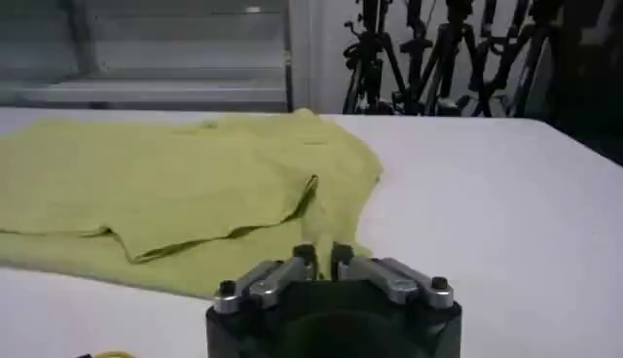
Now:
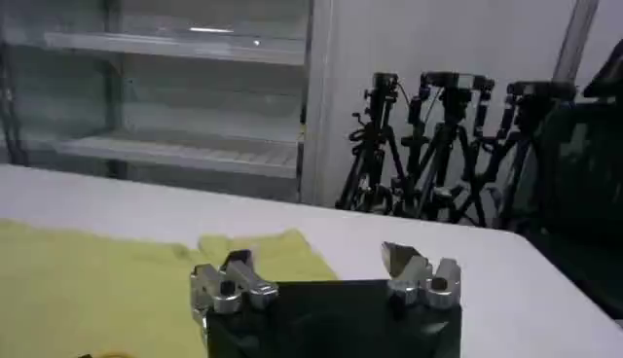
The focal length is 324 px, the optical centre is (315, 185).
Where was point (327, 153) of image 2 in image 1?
[321, 76]
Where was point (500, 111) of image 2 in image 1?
[512, 3]
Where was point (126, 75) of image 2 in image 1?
[87, 8]
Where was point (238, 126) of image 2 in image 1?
[221, 55]
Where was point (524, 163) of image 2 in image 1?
[538, 61]
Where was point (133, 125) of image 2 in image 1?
[108, 67]
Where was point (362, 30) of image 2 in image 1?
out of view
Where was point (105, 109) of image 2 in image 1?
[74, 50]
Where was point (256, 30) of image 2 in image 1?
out of view
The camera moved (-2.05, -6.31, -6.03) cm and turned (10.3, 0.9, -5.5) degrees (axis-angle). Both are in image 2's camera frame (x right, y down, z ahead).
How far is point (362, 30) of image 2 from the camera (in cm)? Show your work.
Same point in image 1: out of view, so can't triangulate
Depth ≈ 144.9 cm
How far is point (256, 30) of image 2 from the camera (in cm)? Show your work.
Same point in image 1: out of view, so can't triangulate
Depth ≈ 135.7 cm
